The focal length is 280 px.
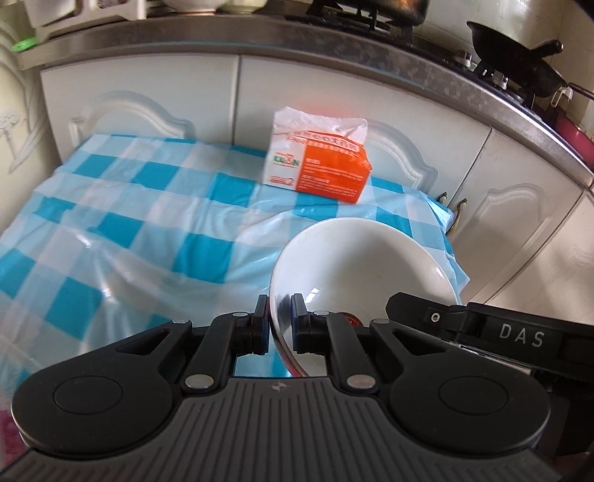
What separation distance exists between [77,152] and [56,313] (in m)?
0.280

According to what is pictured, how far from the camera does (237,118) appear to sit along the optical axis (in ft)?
1.214

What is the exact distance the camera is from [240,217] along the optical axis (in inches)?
11.92

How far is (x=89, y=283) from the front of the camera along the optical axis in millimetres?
212

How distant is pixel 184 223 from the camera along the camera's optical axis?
28.3cm

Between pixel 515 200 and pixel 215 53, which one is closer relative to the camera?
pixel 215 53

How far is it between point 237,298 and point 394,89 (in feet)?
1.063

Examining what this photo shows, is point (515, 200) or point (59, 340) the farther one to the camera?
point (515, 200)

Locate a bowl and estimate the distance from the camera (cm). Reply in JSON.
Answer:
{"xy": [364, 260], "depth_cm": 16.7}

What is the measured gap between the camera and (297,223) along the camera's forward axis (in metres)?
0.311

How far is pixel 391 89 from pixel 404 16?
0.225 meters

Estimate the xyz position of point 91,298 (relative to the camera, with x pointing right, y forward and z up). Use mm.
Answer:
(-175, 204, -58)

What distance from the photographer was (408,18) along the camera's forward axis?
0.358 m

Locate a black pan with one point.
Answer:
(520, 63)

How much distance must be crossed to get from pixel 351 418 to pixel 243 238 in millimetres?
245

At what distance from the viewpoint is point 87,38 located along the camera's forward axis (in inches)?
9.63

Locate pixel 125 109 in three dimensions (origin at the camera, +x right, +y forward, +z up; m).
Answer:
(-0.252, 0.357, 0.200)

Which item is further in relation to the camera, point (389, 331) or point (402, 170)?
point (402, 170)

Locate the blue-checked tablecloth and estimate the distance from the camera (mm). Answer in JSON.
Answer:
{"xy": [141, 230], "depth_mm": 266}

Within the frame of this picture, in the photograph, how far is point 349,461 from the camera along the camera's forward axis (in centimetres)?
3.6
